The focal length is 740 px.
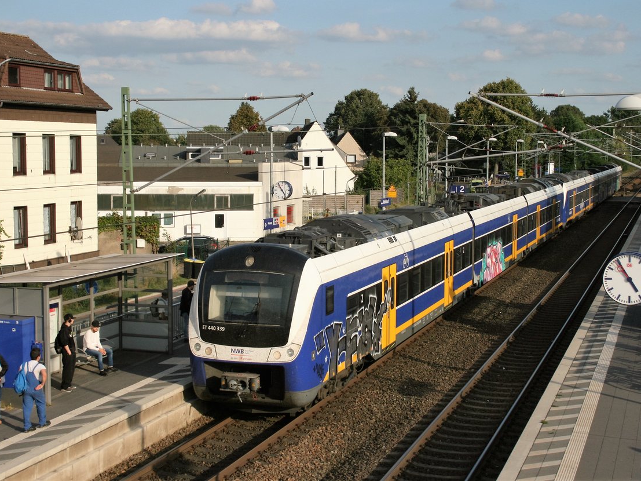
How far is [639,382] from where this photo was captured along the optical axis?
45.3ft

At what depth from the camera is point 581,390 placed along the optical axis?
43.7 ft

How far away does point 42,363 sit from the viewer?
11583 millimetres

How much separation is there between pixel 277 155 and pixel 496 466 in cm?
6009

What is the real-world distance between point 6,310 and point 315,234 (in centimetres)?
542

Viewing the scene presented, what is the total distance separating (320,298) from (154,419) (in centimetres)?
319

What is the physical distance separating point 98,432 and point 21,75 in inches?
780

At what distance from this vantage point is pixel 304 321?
1109 cm

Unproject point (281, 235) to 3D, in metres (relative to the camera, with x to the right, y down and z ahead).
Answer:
(-0.72, -0.09, 13.59)

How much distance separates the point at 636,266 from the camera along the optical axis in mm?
13018

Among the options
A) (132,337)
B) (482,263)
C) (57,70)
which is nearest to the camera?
(132,337)

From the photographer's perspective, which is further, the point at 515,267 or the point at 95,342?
the point at 515,267

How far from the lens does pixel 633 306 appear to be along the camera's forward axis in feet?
70.7

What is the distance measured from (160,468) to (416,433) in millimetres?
4000

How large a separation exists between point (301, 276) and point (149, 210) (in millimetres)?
33052

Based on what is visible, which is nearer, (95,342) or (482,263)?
(95,342)

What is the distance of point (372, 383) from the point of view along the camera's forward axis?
14.2 meters

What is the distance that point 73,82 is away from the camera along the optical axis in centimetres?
2886

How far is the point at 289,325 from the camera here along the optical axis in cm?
1099

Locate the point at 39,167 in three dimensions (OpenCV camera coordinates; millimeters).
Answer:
(-10212, -2637, 26572)

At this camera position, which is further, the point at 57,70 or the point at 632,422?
the point at 57,70

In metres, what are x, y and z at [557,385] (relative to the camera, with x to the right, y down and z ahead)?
(4.40, 2.68, 13.67)

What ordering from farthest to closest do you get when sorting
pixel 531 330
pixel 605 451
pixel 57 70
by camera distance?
pixel 57 70, pixel 531 330, pixel 605 451
